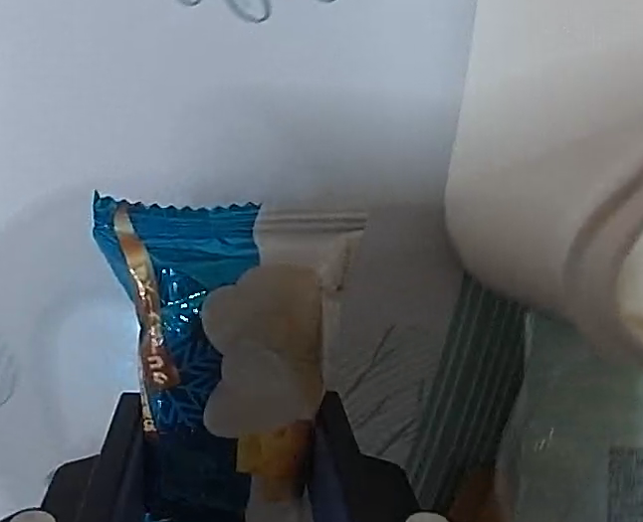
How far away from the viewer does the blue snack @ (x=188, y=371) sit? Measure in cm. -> About 9.5 centimeters.
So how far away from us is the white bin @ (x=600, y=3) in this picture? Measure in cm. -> About 8.8 centimeters.
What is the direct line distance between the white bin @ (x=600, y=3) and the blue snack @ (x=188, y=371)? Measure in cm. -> About 9.1 centimeters.
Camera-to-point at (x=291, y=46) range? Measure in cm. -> About 13.0 centimeters.
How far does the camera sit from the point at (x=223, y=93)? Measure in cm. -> About 12.7 centimeters.
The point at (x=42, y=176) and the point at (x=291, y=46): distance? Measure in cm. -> About 6.1 centimeters.
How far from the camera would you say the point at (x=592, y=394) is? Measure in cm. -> About 14.0 centimeters.
